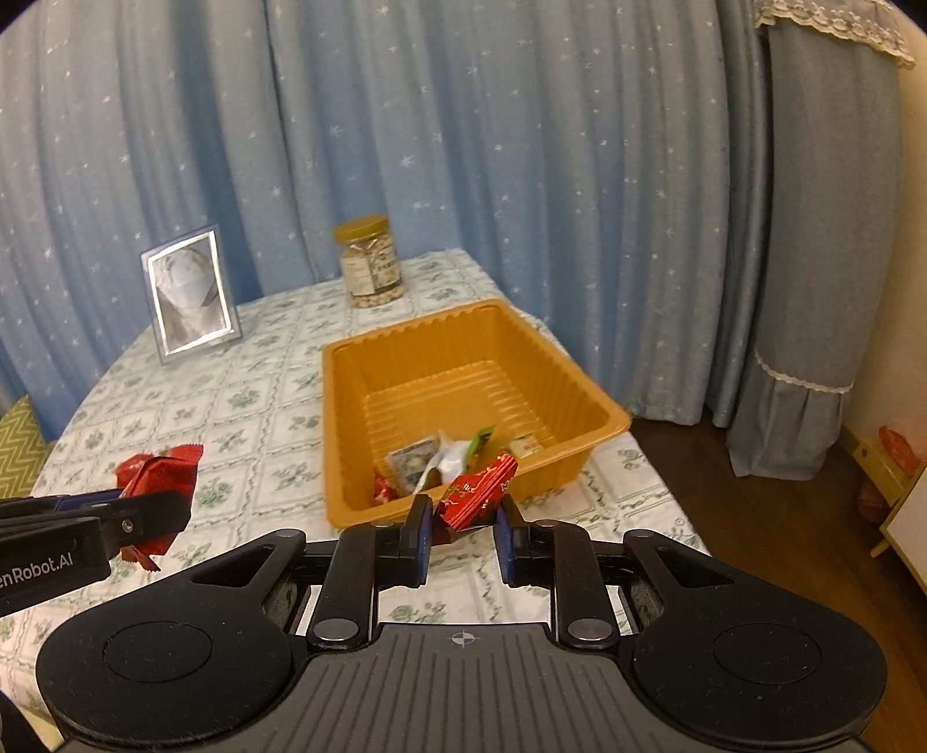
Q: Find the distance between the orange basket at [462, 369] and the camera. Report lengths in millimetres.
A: 505 millimeters
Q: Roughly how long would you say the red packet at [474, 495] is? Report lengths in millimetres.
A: 29 millimeters
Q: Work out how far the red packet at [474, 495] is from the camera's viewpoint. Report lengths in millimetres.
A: 131 millimeters
